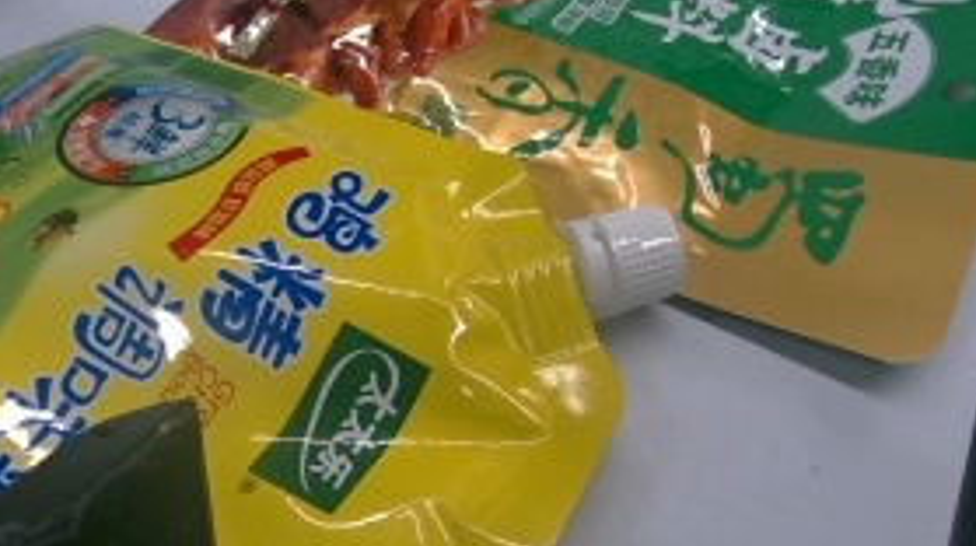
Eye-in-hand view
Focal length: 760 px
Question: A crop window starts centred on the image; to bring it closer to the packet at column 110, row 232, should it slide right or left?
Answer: Left

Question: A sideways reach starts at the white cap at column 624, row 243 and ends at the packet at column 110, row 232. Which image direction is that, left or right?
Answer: Left

